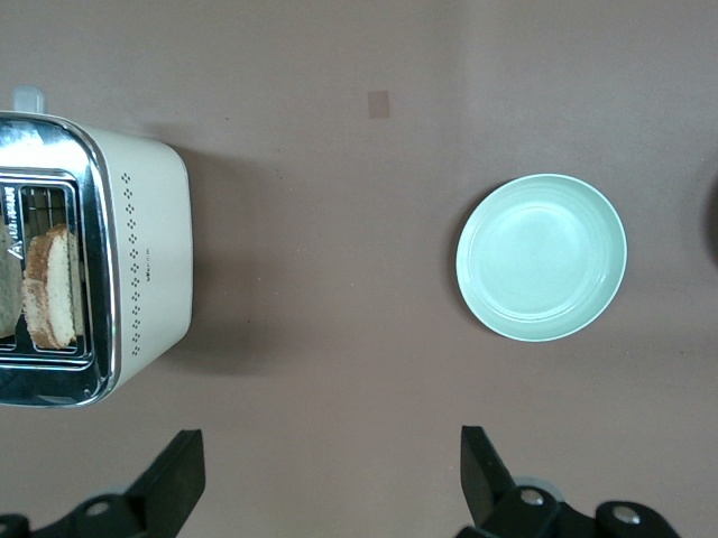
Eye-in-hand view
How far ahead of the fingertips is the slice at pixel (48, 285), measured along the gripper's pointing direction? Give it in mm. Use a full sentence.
Only counting the approach direction, the slice at pixel (48, 285) is forward of the fingertip plane by 190 mm.

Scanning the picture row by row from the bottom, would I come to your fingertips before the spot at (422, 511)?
No.

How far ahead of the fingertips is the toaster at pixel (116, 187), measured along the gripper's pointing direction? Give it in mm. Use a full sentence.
Only counting the approach direction, the toaster is forward of the fingertip plane by 206 mm.

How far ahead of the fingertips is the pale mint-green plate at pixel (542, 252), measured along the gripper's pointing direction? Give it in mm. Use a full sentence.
Only counting the approach direction, the pale mint-green plate is forward of the fingertip plane by 363 mm.

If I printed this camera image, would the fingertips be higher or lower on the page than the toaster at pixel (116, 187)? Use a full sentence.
The fingertips are lower in the camera image.

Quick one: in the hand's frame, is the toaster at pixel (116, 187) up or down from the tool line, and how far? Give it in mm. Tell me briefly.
It's 116 mm up.

